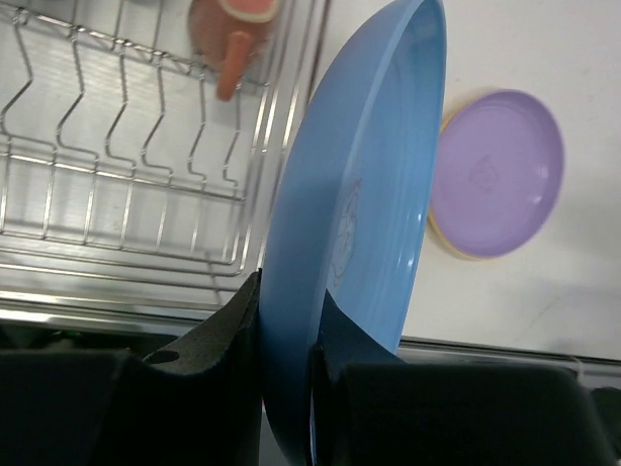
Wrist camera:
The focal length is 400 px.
Q: What's the straight distance from the blue plate at pixel column 372, row 183 over to pixel column 503, row 61, in metres?
A: ~0.397 metres
Q: How far back from the lens is the blue plate at pixel column 372, row 183, in metres?
A: ~0.211 metres
Q: What's the camera's distance to the pinkish mug at pixel column 237, row 31, in metres?
A: ~0.275 metres
Q: the camera and pixel column 394, row 146 less than 0.1 metres apart? Yes or no?
A: no
